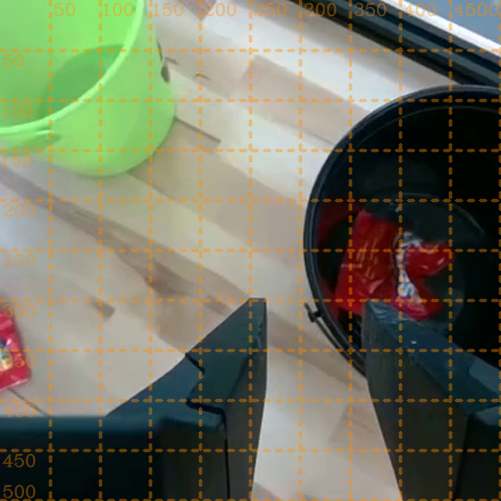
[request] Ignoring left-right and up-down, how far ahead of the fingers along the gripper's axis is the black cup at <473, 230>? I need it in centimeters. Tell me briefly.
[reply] 19.8 cm more.
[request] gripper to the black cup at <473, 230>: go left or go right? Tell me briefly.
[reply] Right, judging by the image.
